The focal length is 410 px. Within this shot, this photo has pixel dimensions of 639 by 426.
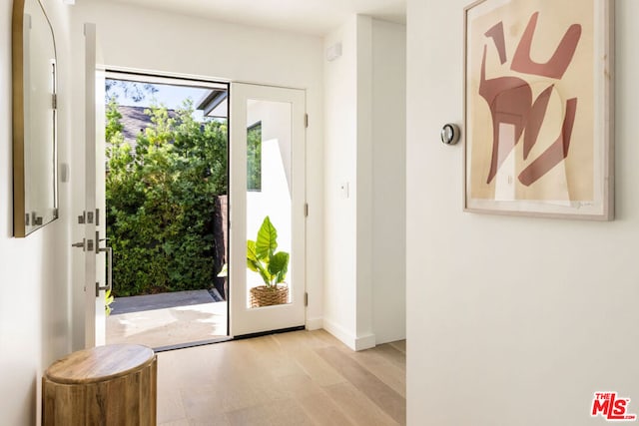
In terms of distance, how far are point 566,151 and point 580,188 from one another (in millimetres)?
118

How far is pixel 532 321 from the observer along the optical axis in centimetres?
138

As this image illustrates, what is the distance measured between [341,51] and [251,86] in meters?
0.83

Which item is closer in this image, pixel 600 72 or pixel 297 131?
pixel 600 72

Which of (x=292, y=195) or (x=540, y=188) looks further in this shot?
(x=292, y=195)

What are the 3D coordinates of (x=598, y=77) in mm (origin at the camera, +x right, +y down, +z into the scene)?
(774, -376, 1142)

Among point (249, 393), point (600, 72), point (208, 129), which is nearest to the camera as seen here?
point (600, 72)

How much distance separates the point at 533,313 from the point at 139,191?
5.09m

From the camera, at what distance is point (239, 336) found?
3.55 m

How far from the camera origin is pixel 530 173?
1.35 m

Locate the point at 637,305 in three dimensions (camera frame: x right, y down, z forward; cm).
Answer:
(84, 24, 108)

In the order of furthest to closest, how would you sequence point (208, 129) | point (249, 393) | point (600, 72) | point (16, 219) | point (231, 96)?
point (208, 129) → point (231, 96) → point (249, 393) → point (16, 219) → point (600, 72)

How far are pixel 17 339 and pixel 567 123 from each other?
1884 millimetres

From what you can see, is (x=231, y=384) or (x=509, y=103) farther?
(x=231, y=384)

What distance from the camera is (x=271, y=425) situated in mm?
2232

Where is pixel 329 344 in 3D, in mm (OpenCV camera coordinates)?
(87, 1098, 3432)

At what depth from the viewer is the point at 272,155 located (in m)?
3.67

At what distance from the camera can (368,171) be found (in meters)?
3.39

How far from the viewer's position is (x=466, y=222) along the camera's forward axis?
166 centimetres

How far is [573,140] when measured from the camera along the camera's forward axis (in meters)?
1.21

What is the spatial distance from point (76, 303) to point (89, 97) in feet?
5.55

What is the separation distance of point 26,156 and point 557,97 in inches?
68.6

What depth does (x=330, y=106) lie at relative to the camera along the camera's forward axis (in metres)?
3.70
